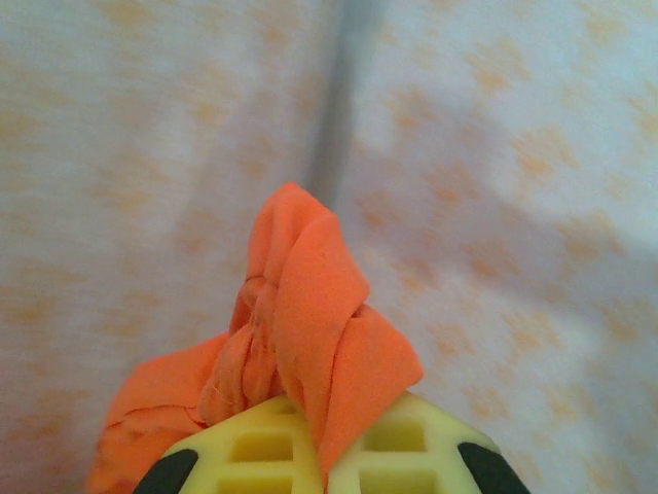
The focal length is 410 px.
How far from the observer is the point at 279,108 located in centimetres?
39.7

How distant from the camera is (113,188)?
281 millimetres

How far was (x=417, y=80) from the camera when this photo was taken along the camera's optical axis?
428 mm

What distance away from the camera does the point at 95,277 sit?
0.298 m

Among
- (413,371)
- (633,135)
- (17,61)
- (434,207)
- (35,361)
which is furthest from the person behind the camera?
(434,207)

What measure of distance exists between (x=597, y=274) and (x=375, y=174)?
0.254m

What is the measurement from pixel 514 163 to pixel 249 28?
28.0cm

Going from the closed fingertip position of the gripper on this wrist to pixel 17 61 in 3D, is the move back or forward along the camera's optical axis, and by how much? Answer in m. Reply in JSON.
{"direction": "forward", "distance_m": 0.110}

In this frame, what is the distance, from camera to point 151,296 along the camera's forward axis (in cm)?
35.9

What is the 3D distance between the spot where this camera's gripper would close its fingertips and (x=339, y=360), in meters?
0.028

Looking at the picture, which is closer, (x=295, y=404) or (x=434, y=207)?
(x=295, y=404)

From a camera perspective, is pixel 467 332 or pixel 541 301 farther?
pixel 467 332

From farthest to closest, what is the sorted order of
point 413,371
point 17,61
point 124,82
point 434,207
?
point 434,207 → point 124,82 → point 17,61 → point 413,371

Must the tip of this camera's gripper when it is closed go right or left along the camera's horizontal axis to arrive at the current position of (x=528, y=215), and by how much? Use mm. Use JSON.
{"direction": "right", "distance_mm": 209}

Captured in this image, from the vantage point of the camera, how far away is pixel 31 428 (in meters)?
0.308

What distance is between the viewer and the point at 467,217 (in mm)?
447

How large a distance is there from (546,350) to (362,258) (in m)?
0.238

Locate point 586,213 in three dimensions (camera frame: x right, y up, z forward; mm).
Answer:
(253, 33, 386)

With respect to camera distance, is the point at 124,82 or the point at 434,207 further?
the point at 434,207

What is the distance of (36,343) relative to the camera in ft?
0.918

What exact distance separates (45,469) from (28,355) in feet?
0.431

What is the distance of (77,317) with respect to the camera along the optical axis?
0.300 metres

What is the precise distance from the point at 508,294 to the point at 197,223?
0.340 metres

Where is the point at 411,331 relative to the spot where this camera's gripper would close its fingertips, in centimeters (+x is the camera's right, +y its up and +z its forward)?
(11.4, -7.5, 43.7)

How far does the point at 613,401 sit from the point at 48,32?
57.3cm

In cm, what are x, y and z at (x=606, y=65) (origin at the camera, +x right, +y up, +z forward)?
(24.3, 15.7, 34.5)

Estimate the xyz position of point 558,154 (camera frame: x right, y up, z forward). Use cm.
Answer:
(22.4, 8.9, 38.3)
